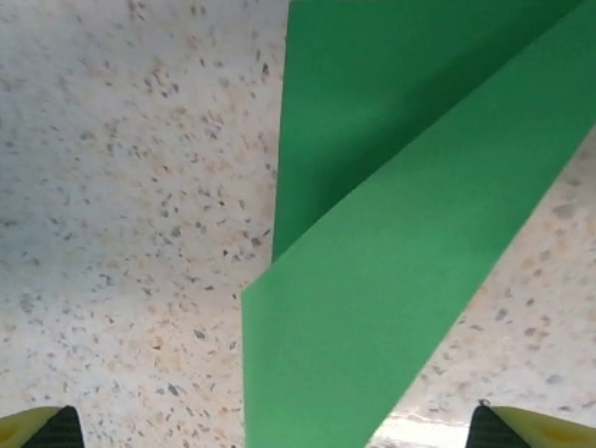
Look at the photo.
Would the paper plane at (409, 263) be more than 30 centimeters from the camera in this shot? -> no
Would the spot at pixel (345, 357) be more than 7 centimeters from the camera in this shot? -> yes
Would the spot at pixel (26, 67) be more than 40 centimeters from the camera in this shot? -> no
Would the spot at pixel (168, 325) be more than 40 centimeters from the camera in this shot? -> no
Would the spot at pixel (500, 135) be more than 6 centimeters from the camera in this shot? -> yes
